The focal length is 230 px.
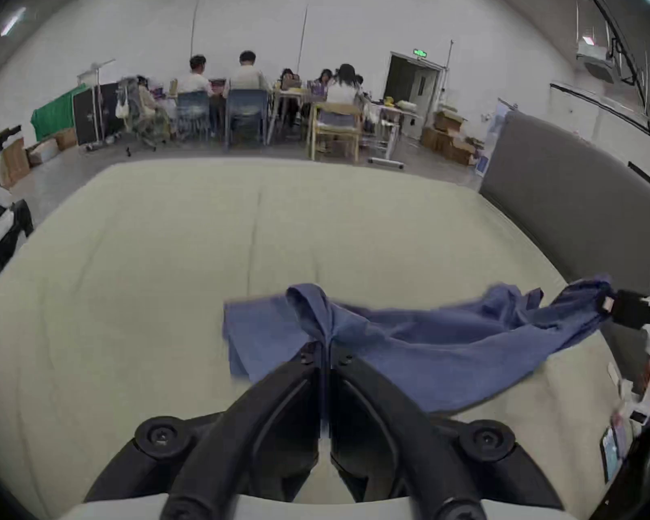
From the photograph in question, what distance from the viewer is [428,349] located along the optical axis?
25.3 centimetres

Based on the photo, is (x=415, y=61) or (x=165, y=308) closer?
(x=165, y=308)

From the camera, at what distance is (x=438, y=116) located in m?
4.589

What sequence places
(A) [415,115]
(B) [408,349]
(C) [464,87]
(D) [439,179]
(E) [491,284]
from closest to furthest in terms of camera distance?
(B) [408,349], (E) [491,284], (A) [415,115], (D) [439,179], (C) [464,87]

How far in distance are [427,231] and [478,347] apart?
399 mm

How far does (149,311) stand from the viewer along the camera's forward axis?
1.022 feet

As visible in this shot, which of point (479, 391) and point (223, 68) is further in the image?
point (223, 68)

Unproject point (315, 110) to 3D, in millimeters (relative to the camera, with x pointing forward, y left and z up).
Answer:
(2212, 110, 1668)

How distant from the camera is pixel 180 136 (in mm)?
2889

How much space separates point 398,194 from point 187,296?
74.9 cm

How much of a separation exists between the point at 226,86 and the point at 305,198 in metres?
2.424

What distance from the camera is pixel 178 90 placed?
77.73 inches

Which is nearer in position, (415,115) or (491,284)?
(491,284)

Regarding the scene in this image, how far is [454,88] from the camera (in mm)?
4345

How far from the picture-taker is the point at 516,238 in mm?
714

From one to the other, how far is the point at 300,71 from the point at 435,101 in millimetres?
3535

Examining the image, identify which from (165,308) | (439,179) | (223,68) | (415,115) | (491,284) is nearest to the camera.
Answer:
(165,308)

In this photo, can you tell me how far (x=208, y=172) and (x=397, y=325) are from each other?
80.9 centimetres

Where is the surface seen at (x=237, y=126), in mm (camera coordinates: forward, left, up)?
(2504, 1137, 1708)

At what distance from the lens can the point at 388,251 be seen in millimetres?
528

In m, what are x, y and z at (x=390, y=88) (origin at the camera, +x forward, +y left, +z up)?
(4.950, -1.802, 4.657)

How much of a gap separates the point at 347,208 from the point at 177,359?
563 mm

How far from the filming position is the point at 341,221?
59.9 cm
